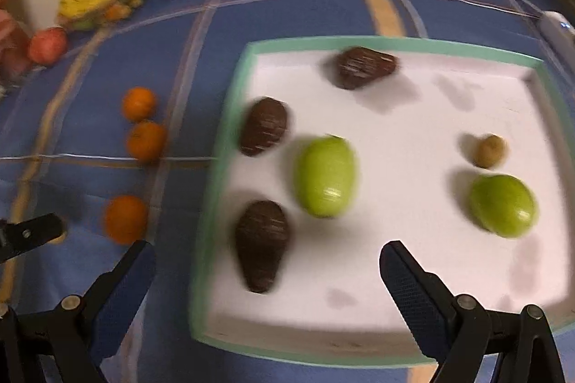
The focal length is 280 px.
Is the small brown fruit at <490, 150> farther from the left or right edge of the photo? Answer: Left.
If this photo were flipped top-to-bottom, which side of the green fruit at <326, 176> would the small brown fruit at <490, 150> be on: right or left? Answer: Right.
